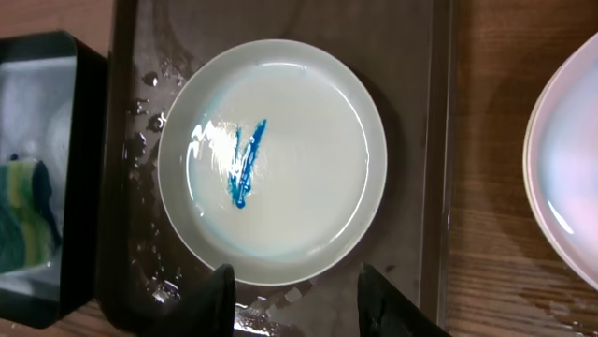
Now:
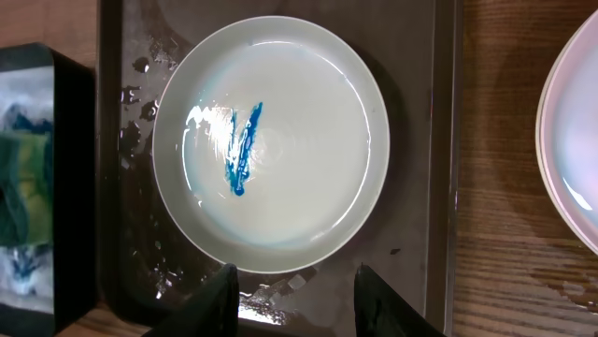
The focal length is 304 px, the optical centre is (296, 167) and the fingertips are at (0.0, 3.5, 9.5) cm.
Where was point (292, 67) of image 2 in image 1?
[296, 88]
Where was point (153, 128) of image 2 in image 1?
[160, 139]
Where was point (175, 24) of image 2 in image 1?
[185, 42]
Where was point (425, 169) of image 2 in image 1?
[420, 190]
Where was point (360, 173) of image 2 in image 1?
[357, 191]
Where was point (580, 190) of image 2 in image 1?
[563, 213]
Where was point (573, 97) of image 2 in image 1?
[557, 126]
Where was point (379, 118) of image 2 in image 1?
[378, 139]
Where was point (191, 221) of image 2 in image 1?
[191, 230]
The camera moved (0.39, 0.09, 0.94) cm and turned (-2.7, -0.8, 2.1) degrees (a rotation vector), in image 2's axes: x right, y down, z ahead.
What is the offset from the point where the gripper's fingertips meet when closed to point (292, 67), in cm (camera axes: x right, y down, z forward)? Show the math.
In image 1: (296, 88)
Lens distortion: small
Corrected for the turn = (296, 88) rotated by (2.7, 0.8, -2.1) degrees = (297, 72)
Disparity in x = 297 - 292 = 5 px, too small to triangulate
Depth by eye: about 23.1 cm
Right of the camera = (x - centre x) * depth / focal length = (292 - 296) * 23.1 / 304 = -0.3 cm
Down from the camera = (y - centre y) * depth / focal length = (67 - 167) * 23.1 / 304 = -7.6 cm
Offset = (right, down, depth) - fingertips = (-0.3, -7.6, 23.1) - (0.0, 3.5, 9.5) = (-0.3, -11.1, 13.6) cm
If I closed now, would that point be between the fingertips? no
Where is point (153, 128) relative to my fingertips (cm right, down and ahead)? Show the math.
In image 1: (160, 139)
Lens distortion: small
Corrected for the turn = (160, 139) rotated by (2.7, 0.8, -2.1) degrees = (163, 130)
Disparity in x = 163 - 153 = 10 px
Pixels from centre = 163 - 296 = -133 px
Depth = (focal length * move right - pixels from centre * move ahead) / disparity = (304 * 0.39 - (-133) * 0.94) / 10 = (118.56 - (-125.02)) / 10 = 243.58 / 10 = 24.4 cm
Right of the camera = (x - centre x) * depth / focal length = (153 - 296) * 24.4 / 304 = -11.5 cm
Down from the camera = (y - centre y) * depth / focal length = (128 - 167) * 24.4 / 304 = -3.1 cm
Offset = (right, down, depth) - fingertips = (-11.5, -3.1, 24.4) - (0.0, 3.5, 9.5) = (-11.5, -6.6, 14.9) cm
If I closed now, would that point be between the fingertips? no
